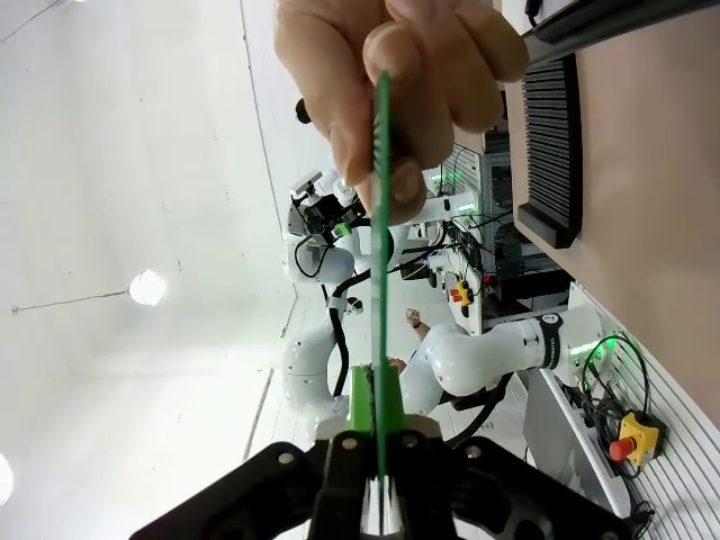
Compute the depth of the surface at x=254, y=17 in camera coordinates. In meters, please. No need to be exact. Digits only.
3.7
Of the surface at x=485, y=317 and the surface at x=278, y=228, which lies nearer to the camera?
surface at x=485, y=317
is the camera less than 3.2 m away from the surface at x=272, y=131
no
Please determine whether the surface at x=201, y=466 is closer to the camera than the surface at x=216, y=177.
yes
Report the depth value at the surface at x=11, y=316. In meters, please. No need to be exact. Digits only.
3.1
How far does the surface at x=278, y=228 sit from the surface at x=272, y=131 in meters? No need to be exact. Digits only.
1.2
